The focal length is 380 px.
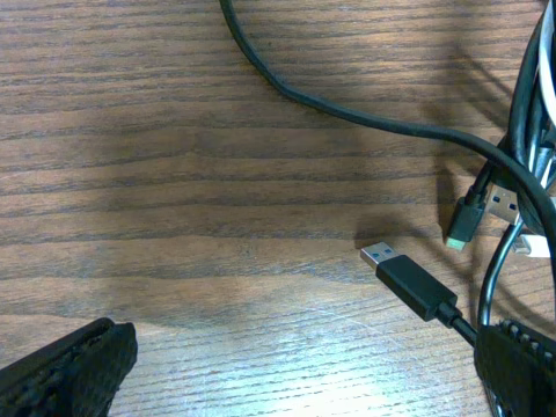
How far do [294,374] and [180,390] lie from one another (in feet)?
0.150

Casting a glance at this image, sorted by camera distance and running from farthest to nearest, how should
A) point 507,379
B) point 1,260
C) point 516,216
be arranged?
point 1,260
point 516,216
point 507,379

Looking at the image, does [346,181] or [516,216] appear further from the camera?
[346,181]

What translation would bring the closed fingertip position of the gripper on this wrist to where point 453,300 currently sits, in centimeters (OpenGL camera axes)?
(5.3, 0.3, -2.8)

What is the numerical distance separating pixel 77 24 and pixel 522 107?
0.168 m

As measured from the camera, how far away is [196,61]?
15.8 cm

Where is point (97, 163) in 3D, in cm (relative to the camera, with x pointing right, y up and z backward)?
(-7.1, 1.8, -15.5)

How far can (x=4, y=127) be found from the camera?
6.07 inches

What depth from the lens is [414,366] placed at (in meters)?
0.154

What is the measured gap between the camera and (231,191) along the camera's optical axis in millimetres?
156

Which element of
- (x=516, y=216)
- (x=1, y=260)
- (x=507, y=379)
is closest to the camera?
(x=507, y=379)

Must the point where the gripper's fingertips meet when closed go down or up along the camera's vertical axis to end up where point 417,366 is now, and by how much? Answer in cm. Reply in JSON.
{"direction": "down", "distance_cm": 3.3}

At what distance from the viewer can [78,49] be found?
15.7cm

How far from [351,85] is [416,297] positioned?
92 mm

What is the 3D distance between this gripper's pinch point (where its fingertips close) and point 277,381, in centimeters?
6.8

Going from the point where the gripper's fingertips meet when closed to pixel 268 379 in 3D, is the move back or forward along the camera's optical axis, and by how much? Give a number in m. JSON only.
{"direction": "forward", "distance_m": 0.057}

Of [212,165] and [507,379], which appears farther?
[212,165]

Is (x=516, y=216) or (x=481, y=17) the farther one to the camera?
(x=481, y=17)

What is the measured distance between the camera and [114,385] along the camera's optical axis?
92 millimetres

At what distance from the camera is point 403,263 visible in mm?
137

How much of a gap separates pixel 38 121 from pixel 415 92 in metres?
0.155

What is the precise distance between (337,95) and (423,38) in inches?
1.87

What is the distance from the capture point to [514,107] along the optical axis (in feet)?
0.356

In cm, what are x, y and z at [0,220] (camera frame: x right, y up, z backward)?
(-10.6, -0.5, -15.2)

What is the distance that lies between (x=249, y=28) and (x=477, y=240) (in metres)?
0.134

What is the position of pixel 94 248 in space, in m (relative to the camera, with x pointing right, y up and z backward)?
(-0.071, -0.016, -0.153)

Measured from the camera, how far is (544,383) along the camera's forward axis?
0.068 metres
